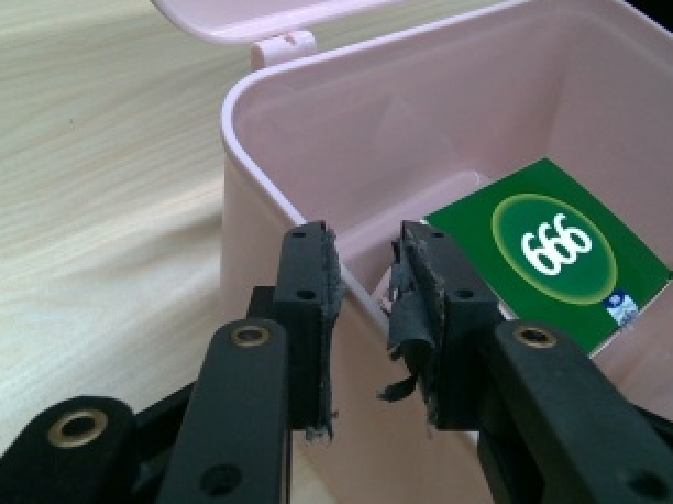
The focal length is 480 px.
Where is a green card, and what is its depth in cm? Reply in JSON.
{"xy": [575, 274], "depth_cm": 18.3}
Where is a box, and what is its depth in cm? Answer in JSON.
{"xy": [377, 126], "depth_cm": 20.4}
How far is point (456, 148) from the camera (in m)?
0.278
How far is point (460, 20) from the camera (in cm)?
18.6
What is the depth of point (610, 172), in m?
0.253
